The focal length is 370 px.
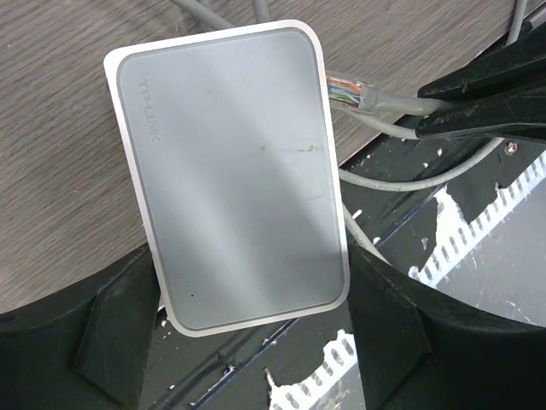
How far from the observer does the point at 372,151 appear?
0.264m

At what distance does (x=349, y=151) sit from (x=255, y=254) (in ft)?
0.485

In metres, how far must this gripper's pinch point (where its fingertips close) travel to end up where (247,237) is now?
0.022

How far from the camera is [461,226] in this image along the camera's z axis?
0.999ft

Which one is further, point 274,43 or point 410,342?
point 274,43

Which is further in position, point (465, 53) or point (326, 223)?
point (465, 53)

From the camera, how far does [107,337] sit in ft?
0.300

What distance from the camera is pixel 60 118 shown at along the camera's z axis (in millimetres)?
182

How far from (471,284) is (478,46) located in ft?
0.632

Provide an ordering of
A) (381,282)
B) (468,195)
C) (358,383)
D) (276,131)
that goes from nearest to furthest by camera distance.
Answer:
1. (381,282)
2. (276,131)
3. (358,383)
4. (468,195)

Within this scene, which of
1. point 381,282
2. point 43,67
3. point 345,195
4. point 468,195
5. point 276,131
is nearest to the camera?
point 381,282

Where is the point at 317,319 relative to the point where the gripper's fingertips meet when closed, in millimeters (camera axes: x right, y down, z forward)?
(40, 61, 109)

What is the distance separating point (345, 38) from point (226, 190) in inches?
6.68

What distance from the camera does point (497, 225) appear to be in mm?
323

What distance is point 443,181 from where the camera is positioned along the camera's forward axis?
0.937 ft

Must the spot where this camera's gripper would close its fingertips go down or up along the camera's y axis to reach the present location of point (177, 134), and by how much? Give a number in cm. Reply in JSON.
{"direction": "up", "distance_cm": 4.1}

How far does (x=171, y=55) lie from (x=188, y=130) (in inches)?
0.91

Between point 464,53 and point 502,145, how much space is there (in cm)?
8.3

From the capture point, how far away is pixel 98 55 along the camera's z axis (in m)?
0.186

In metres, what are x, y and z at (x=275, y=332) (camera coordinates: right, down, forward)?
(0.001, 0.086, 0.248)

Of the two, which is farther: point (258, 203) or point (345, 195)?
point (345, 195)

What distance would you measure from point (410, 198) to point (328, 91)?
0.583ft

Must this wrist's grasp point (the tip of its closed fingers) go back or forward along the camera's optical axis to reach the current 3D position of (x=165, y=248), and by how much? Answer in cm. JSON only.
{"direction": "back", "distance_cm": 2.3}

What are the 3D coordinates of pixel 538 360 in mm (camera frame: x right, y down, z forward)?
(35, 20, 49)

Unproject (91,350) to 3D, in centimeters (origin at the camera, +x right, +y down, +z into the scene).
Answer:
(-4.2, 3.4, 8.2)

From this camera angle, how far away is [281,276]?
0.436ft

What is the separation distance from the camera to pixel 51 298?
8.7 centimetres
